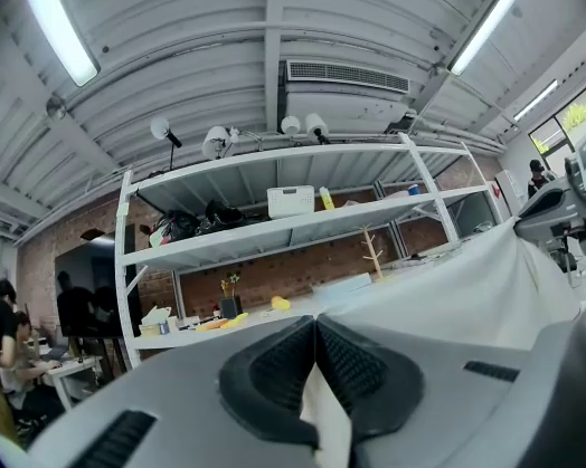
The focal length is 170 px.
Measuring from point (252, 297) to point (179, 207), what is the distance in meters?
0.882

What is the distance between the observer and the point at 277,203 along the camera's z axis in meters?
0.828

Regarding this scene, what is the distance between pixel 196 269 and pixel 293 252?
0.797 m

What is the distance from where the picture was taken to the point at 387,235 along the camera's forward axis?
150.7 cm

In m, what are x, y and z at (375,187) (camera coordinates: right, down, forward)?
(0.827, -0.484, 1.557)

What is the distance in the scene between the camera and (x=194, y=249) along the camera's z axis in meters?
0.726

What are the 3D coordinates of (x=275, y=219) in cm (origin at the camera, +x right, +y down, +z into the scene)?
(-8.7, -7.3, 84.4)

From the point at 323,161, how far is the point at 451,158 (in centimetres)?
141.3

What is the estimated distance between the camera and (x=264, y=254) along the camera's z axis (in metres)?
1.333

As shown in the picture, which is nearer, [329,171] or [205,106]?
[329,171]

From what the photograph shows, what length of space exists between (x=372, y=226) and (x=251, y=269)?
1.115 meters

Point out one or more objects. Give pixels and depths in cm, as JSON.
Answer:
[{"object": "brick wall", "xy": [291, 268], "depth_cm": 135.6}]

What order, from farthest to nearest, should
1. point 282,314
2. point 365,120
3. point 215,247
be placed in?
point 365,120 → point 215,247 → point 282,314

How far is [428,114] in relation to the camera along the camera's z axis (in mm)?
1720

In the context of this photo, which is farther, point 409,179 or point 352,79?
point 409,179

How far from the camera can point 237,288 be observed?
50.64 inches

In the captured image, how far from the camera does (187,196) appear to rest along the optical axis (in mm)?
1055

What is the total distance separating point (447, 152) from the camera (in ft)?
3.514
